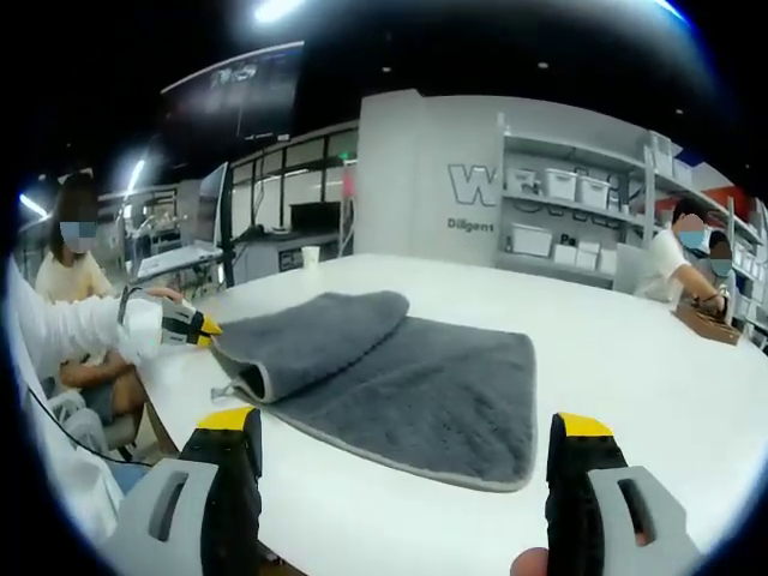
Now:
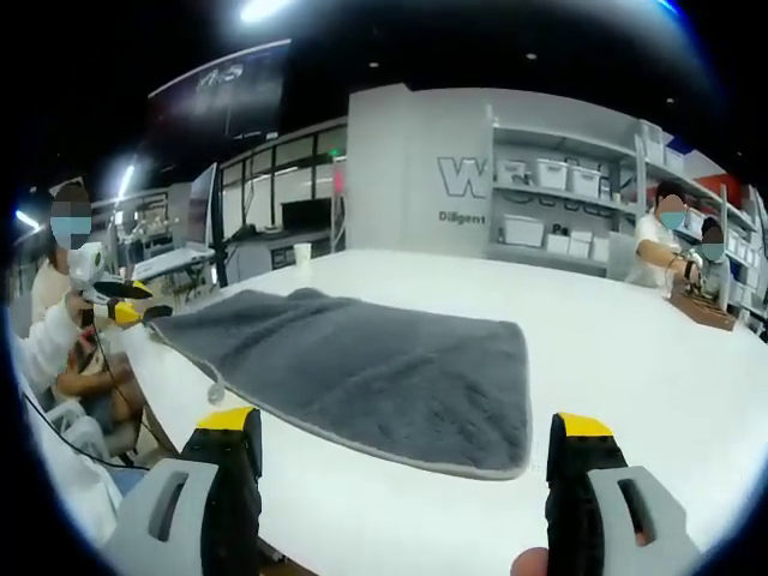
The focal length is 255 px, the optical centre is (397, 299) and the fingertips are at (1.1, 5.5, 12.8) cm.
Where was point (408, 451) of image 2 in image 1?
[413, 460]
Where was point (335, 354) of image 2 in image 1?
[344, 359]
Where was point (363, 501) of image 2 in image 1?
[365, 507]
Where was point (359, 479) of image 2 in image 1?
[363, 485]
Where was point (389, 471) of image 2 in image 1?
[392, 477]
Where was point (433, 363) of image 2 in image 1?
[442, 371]
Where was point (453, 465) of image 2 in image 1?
[457, 475]
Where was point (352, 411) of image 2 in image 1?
[358, 416]
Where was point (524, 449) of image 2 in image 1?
[528, 462]
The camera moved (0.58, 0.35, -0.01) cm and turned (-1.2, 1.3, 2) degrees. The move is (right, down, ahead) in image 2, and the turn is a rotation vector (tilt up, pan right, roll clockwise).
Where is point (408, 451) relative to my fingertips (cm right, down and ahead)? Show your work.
In image 1: (413, 460)
Lens distortion: too large to triangulate
Depth by eye ≈ 19.8 cm
Right of the camera ≈ 1.0 cm
Down from the camera ≈ 13.6 cm
From the fingertips = (right, down, depth) − fingertips = (1.0, 13.6, 19.8) − (1.1, 5.5, 12.8) = (-0.1, 8.1, 7.0) cm
Between the fingers? no
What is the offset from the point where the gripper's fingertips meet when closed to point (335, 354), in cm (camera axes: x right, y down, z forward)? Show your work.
In image 1: (344, 359)
Lens distortion: small
Corrected for the turn = (344, 359) rotated by (1.2, -1.3, -2) degrees = (340, 356)
Disparity in x = 340 − 335 = 5 px, too small to triangulate
Depth by eye ≈ 35.4 cm
Right of the camera ≈ -9.0 cm
Down from the camera ≈ 8.0 cm
From the fingertips = (right, down, depth) − fingertips = (-9.0, 8.0, 35.4) − (1.1, 5.5, 12.8) = (-10.1, 2.5, 22.6) cm
Between the fingers? no
